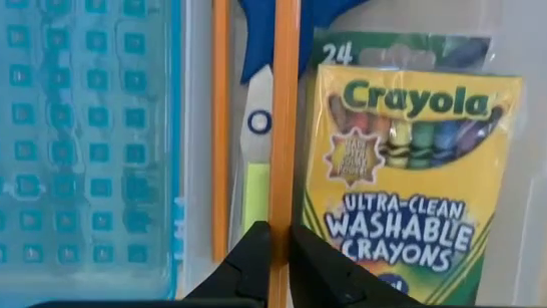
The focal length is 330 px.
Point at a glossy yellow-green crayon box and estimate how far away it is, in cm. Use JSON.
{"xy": [411, 126], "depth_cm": 11.6}
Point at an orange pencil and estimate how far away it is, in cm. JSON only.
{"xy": [221, 90], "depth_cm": 14.1}
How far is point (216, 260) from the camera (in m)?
0.15
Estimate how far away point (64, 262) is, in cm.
16.2
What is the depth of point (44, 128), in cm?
15.3
